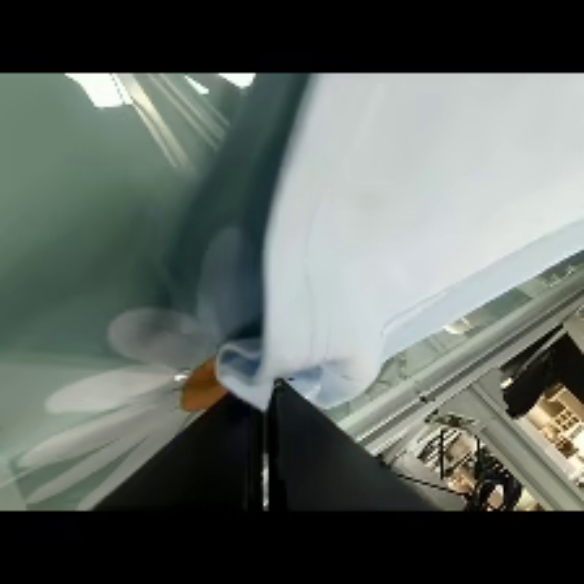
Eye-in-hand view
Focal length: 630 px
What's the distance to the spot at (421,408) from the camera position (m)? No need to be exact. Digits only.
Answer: 0.42
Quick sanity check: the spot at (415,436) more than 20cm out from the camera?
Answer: Yes.
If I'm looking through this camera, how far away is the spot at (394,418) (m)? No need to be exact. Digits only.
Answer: 0.41
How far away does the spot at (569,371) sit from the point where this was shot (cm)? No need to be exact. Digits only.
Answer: 66
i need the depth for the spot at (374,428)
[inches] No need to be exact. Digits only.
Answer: 16
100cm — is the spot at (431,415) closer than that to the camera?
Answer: Yes.
